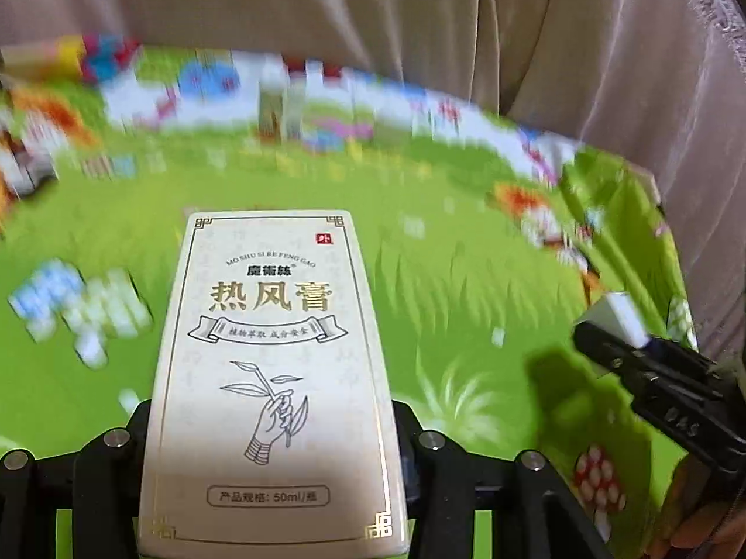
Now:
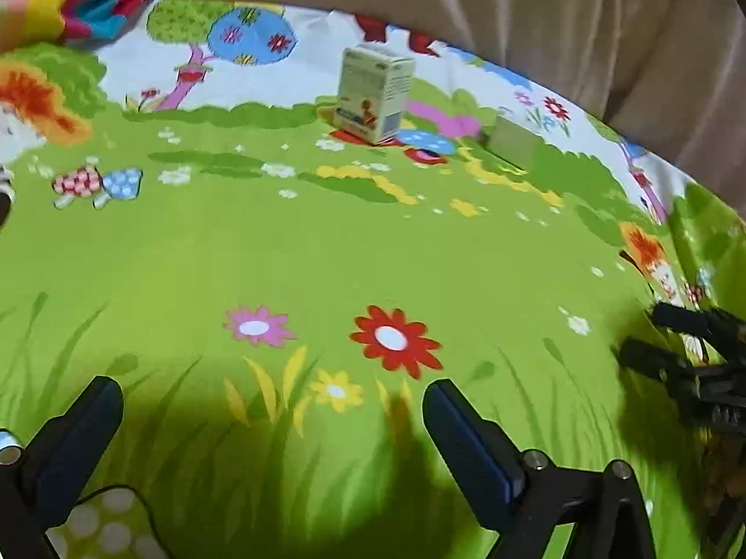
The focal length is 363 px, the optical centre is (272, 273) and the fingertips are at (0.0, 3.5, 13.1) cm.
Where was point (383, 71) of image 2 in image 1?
[280, 93]
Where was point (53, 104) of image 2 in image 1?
[77, 121]
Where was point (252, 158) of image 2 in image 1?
[202, 154]
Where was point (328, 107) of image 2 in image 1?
[255, 125]
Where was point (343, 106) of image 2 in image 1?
[261, 121]
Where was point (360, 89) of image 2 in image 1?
[268, 107]
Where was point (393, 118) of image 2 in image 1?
[292, 125]
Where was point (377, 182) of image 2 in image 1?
[277, 164]
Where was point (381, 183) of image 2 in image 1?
[279, 164]
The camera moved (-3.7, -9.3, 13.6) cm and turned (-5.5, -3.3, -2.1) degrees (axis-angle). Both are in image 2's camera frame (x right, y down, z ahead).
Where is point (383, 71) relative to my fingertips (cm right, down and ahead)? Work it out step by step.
In image 1: (280, 93)
Lens distortion: too large to triangulate
Depth by eye: about 21.0 cm
Right of the camera: about 7.5 cm
Down from the camera: about -13.8 cm
Offset = (right, down, depth) - fingertips = (7.5, -13.8, 21.0) - (0.0, 3.5, 13.1) = (7.5, -17.3, 7.9) cm
Between the fingers? no
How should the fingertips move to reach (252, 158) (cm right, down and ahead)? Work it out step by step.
In image 1: (202, 154)
Lens distortion: too large to triangulate
Depth by eye: about 22.7 cm
Right of the camera: about -1.3 cm
Down from the camera: about -7.5 cm
Offset = (right, down, depth) - fingertips = (-1.3, -7.5, 22.7) - (0.0, 3.5, 13.1) = (-1.3, -11.0, 9.6) cm
Between the fingers? no
